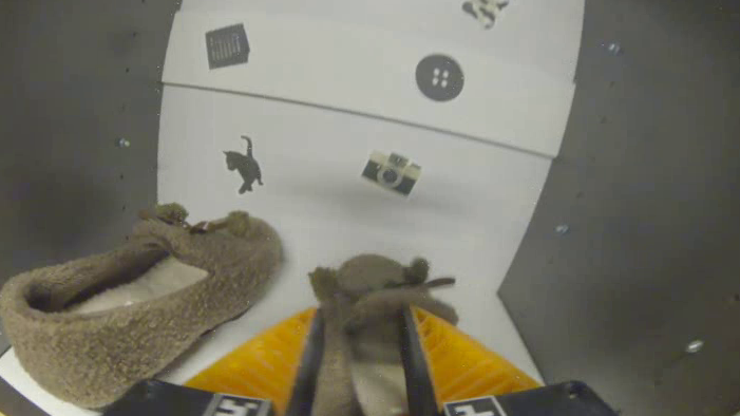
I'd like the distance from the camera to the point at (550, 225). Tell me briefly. Its depth is about 24.1 cm.
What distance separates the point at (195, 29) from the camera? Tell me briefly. I'd say 21.7 cm.
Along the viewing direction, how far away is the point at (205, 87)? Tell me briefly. That's 23.5 cm.
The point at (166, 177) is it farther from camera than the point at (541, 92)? Yes
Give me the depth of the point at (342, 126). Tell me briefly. Around 24.5 cm.
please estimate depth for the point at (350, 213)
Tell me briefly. That's 27.0 cm.
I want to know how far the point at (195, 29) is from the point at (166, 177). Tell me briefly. Around 14.9 cm, point to point.
